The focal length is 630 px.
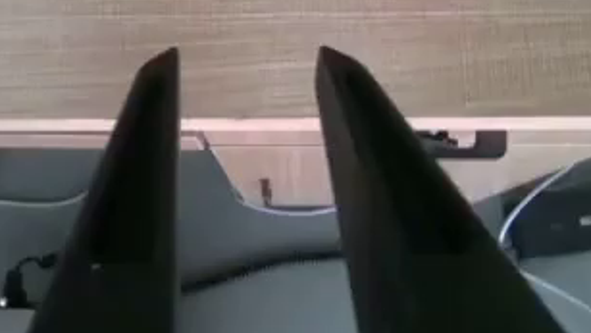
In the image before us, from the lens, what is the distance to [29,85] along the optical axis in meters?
0.362

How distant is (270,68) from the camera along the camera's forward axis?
1.228 feet

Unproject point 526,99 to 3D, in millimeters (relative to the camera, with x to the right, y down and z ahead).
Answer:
(131, -40, 383)

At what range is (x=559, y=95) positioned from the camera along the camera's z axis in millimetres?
385

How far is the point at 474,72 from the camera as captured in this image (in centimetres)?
38.4

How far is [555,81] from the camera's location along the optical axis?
0.388m

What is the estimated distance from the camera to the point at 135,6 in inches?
14.86

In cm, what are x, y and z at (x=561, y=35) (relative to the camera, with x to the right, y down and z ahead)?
(15.6, -7.9, 39.6)

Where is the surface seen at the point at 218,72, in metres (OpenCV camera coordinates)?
(-0.047, -0.057, 0.371)

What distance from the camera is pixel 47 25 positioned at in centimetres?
37.1

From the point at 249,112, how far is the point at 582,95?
19.2 centimetres

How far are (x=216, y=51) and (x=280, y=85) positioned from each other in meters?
0.045

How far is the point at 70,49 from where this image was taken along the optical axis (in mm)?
368

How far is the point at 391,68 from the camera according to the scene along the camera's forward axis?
381 millimetres
